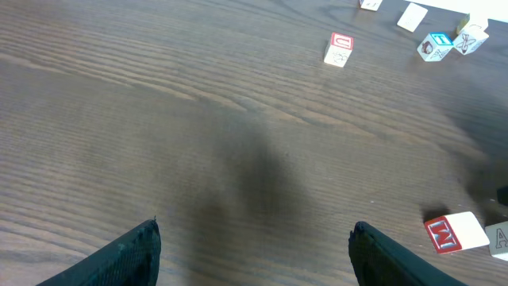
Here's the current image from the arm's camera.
**Question:** From the camera's view, which side of the small cream wooden block at (339, 48), right or left, is farther from the gripper?
a: left b: right
**Answer:** b

**Question:** With sorted(objs, key=lambda o: -o.x), would the white block at (436, 44) appear before or after a detection at the image's centre column?
a: before b: after
**Answer:** a

**Question:** If tape were laid horizontally from the left edge of the picture, which would it reach only using more tape, the white block at (436, 44) or the small cream wooden block at (339, 48)?
a: the small cream wooden block b: the white block
**Answer:** b

